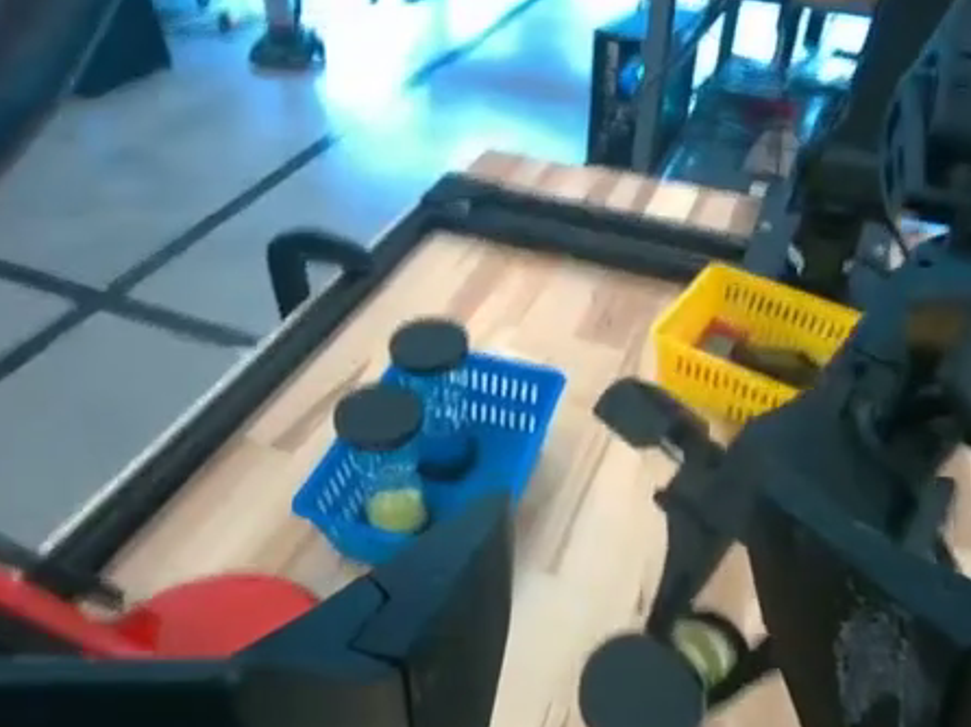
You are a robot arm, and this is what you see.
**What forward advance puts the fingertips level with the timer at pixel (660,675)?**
10.9 cm

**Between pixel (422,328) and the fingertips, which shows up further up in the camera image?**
pixel (422,328)

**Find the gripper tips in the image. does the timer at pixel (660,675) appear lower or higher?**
lower

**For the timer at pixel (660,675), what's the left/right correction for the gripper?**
2.1 cm right

